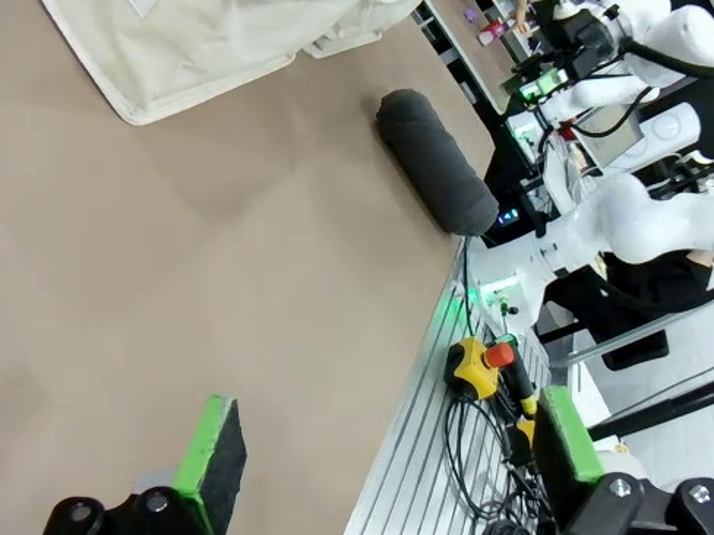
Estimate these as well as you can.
please estimate depth for pixel (106,502)
Roughly is fine. Spell it out. nine inches
Could you check which is nearer to the camera, pixel (149,230) or pixel (539,136)? pixel (149,230)
If I'm looking through this camera, how far away is pixel (103,423)? Roughly is fine. Spell it out. ten inches
Tell me which of pixel (521,429) and pixel (157,164) sits nearer to the lens. pixel (157,164)
Find the distance between pixel (539,136) and pixel (521,429). Roughly is fine. Spell it out. fifty-nine inches
Estimate how far from the lens pixel (552,177) is. Roughly is fine. Spell it out. eighty-six inches
What's the as-the-crow-flies distance from pixel (106,502) to pixel (552,177)? Roughly is fine. Spell it out. eighty-eight inches
